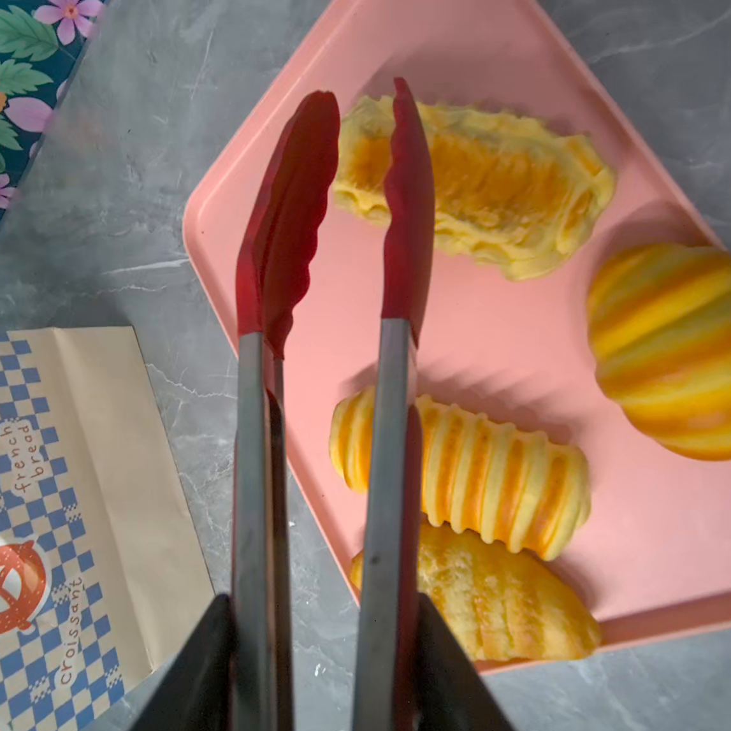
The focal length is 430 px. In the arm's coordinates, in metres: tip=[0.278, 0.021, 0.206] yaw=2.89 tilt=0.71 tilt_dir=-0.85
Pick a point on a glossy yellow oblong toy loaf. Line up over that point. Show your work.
Glossy yellow oblong toy loaf: at (696, 338)
Spot straight below the gripper: (315, 614)
Offset right in the image: about 0.075 m
Offset up in the image: about 0.054 m
Image right, in the arm's axes = (cos(yaw), sin(yaw)) = (cos(2.89), sin(2.89)) = (-0.969, 0.249)
Image up, in the arm's axes = (-sin(yaw), cos(yaw)) = (-0.249, -0.969)
Move = offset right * image right + offset up * image up = 0.075 * (-0.969, 0.249) + 0.054 * (-0.249, -0.969) = (-0.086, -0.034) m
New position = tip + move = (0.278, 0.021) + (-0.086, -0.034) = (0.192, -0.013) m
Distance to move = sqrt((-0.086)^2 + (-0.034)^2) = 0.092 m
Already lined up (within 0.02 m)? 0.092 >= 0.02, so no
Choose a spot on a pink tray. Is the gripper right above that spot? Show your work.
Pink tray: at (709, 545)
Spot straight below the gripper: (315, 614)
Offset right in the image: about 0.092 m
Offset up in the image: about -0.039 m (as if seen from straight overhead; perspective puts the point's pixel above the landing spot)
Image right, in the arm's axes = (cos(yaw), sin(yaw)) = (cos(2.89), sin(2.89)) = (-0.969, 0.249)
Image up, in the arm's axes = (-sin(yaw), cos(yaw)) = (-0.249, -0.969)
Move = offset right * image right + offset up * image up = 0.092 * (-0.969, 0.249) + (-0.039) * (-0.249, -0.969) = (-0.079, 0.061) m
New position = tip + move = (0.278, 0.021) + (-0.079, 0.061) = (0.199, 0.082) m
Distance to move = sqrt((-0.079)^2 + 0.061^2) = 0.100 m
Lined up (within 0.02 m)? 0.100 >= 0.02, so no
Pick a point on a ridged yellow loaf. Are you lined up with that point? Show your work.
Ridged yellow loaf: at (513, 614)
Spot straight below the gripper: (315, 614)
Offset right in the image: about 0.014 m
Offset up in the image: about -0.081 m
Image right, in the arm's axes = (cos(yaw), sin(yaw)) = (cos(2.89), sin(2.89)) = (-0.969, 0.249)
Image up, in the arm's axes = (-sin(yaw), cos(yaw)) = (-0.249, -0.969)
Move = offset right * image right + offset up * image up = 0.014 * (-0.969, 0.249) + (-0.081) * (-0.249, -0.969) = (0.007, 0.082) m
New position = tip + move = (0.278, 0.021) + (0.007, 0.082) = (0.285, 0.103) m
Distance to move = sqrt(0.007^2 + 0.082^2) = 0.082 m
Lined up (within 0.02 m)? 0.082 >= 0.02, so no
